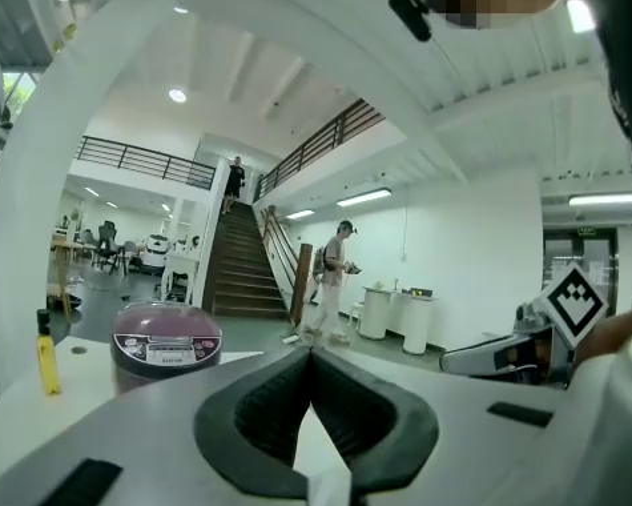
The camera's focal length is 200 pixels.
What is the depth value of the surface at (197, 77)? ~449.8 centimeters.
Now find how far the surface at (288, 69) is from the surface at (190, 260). ~590.0 centimeters.
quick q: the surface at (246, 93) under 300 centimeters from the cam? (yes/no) No.
